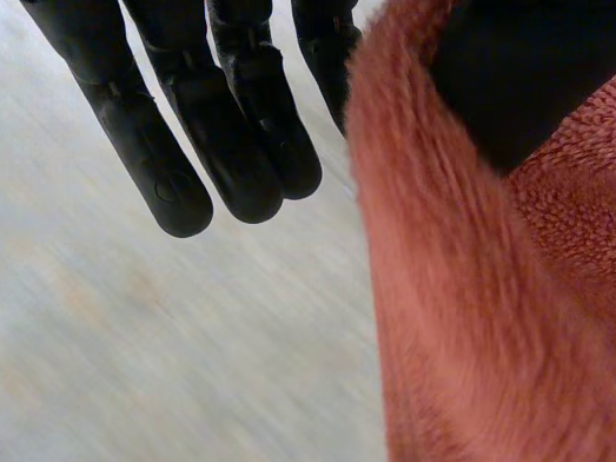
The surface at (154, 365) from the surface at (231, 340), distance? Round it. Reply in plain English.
The direct distance between the surface at (154, 365) and the surface at (231, 340) works out to 3 inches.

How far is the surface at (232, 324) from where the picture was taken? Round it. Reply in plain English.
The surface at (232, 324) sits 19 inches from the camera.

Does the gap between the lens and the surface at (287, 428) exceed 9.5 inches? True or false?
True

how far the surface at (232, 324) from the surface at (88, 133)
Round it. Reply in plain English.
In the real scene, the surface at (232, 324) and the surface at (88, 133) are separated by 11 inches, point to point.

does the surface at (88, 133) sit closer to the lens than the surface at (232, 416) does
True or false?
False

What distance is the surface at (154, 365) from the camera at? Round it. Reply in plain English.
In camera coordinates, the surface at (154, 365) has a depth of 18 inches.

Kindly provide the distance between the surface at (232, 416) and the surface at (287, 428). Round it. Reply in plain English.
The vector from the surface at (232, 416) to the surface at (287, 428) has a length of 2 inches.

